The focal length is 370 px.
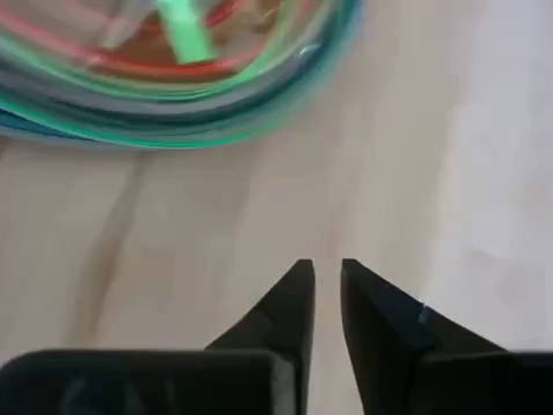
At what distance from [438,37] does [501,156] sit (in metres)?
0.116

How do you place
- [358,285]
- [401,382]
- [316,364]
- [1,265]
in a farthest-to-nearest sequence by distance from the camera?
[316,364] > [1,265] > [358,285] > [401,382]

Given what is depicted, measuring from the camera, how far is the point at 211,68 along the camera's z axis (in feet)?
0.486

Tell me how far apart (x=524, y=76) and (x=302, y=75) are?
27.8cm

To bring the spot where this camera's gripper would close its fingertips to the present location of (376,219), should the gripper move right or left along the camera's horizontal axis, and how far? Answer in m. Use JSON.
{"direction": "right", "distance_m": 0.048}

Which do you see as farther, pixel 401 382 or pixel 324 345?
pixel 324 345

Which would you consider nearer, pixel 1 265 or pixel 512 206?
pixel 1 265

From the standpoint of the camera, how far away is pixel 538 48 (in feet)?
1.145

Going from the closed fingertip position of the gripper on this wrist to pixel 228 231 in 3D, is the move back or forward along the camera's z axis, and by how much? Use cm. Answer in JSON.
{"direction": "forward", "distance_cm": 7.2}

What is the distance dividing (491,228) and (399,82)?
0.480ft

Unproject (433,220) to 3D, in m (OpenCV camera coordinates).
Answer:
(0.111, 0.009, 0.260)

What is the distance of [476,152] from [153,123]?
252mm

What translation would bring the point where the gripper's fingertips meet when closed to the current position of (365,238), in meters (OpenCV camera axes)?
(0.041, 0.000, 0.117)

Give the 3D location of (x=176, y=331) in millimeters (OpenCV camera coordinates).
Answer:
(-44, 55, 166)

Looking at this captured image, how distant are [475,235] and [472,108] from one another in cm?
10.0

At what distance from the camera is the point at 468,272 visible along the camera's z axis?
27.8 centimetres

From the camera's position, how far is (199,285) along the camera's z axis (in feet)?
0.565

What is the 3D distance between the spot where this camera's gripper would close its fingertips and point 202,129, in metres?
0.080

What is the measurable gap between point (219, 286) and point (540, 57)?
1.243 feet

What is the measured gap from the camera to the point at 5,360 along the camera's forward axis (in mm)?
135

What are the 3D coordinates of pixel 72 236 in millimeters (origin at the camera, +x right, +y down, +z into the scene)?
(-80, 11, 147)

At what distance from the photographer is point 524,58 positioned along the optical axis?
0.334 meters

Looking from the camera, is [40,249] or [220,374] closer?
[220,374]

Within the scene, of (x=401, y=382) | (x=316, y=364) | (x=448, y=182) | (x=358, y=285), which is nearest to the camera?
(x=401, y=382)

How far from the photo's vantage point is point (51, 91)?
0.120 meters

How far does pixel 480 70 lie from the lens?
0.296 m

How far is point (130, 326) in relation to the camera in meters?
0.156
